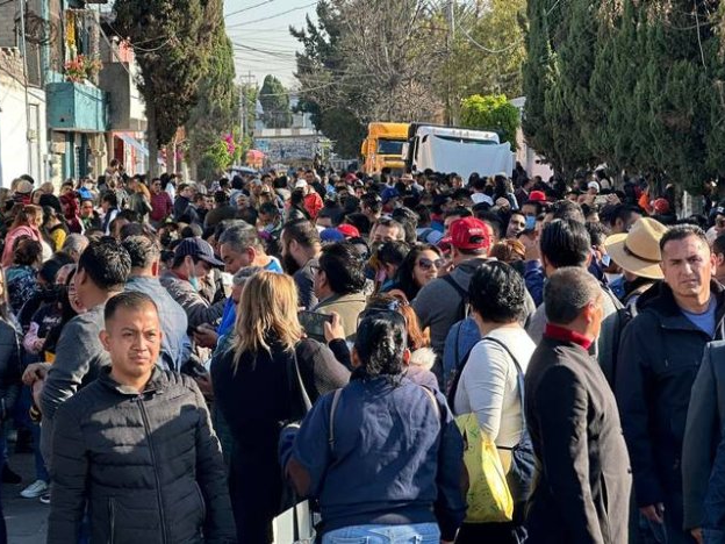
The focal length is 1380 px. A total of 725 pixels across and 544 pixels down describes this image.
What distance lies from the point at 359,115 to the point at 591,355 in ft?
217

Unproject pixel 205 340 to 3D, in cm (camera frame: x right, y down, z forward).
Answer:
(-93, 40, 817)

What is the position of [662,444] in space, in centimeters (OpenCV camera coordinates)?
(123, 71, 566)

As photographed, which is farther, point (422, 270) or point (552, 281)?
point (422, 270)

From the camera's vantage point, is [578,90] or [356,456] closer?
[356,456]

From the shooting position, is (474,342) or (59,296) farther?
(59,296)

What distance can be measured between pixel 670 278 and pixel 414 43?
58314 mm

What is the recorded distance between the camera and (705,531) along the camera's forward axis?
463 centimetres

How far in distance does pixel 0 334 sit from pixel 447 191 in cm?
1375

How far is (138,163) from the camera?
57.1 m

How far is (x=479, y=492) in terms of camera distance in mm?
5148

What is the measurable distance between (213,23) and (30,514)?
32.5 meters

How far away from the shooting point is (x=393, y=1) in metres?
62.5

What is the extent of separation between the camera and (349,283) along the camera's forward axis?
696 cm

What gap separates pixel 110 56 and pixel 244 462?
3818cm

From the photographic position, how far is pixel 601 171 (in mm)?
31866

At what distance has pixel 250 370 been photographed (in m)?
5.84

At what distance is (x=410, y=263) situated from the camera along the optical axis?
8546 mm

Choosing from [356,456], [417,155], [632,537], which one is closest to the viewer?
[356,456]

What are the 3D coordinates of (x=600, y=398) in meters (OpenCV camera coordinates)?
(0.87, 0.46, 5.08)

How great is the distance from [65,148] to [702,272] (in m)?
31.5

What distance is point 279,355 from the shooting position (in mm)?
5833

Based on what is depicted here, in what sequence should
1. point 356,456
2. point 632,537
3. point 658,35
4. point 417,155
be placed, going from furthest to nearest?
point 417,155, point 658,35, point 632,537, point 356,456
